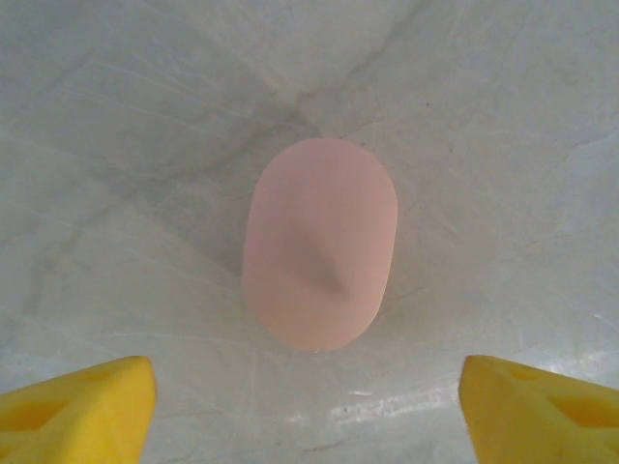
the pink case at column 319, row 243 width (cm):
4.0
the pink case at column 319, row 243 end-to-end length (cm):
5.8
